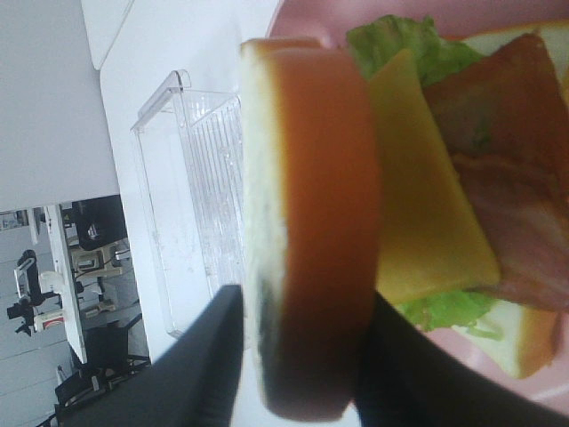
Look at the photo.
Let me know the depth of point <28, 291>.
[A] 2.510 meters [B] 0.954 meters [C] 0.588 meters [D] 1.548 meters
[A] 2.510 meters
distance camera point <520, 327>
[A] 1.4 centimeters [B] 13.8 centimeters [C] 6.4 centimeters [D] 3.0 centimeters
[B] 13.8 centimeters
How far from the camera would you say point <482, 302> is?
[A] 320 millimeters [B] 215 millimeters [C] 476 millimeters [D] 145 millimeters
[D] 145 millimeters
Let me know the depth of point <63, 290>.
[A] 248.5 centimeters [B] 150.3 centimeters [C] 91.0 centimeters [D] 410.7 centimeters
[A] 248.5 centimeters
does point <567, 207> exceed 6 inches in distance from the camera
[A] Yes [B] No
[B] No
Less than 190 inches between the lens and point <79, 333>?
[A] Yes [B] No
[A] Yes
